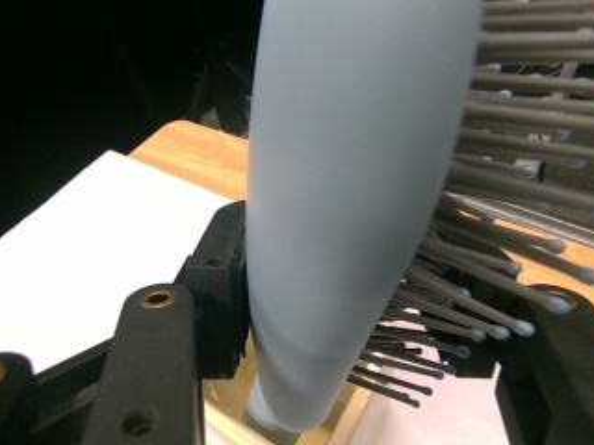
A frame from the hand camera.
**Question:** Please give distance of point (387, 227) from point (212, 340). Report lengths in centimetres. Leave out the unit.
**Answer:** 4.3

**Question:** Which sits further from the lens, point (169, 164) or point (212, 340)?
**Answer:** point (169, 164)

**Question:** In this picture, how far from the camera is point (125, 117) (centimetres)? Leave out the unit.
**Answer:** 124.3

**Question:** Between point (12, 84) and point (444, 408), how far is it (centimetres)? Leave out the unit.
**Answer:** 110.5

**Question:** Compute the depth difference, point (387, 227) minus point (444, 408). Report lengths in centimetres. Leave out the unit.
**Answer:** -18.8

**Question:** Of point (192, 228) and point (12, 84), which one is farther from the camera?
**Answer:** point (12, 84)

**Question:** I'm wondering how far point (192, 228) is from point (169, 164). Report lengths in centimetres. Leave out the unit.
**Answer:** 13.4

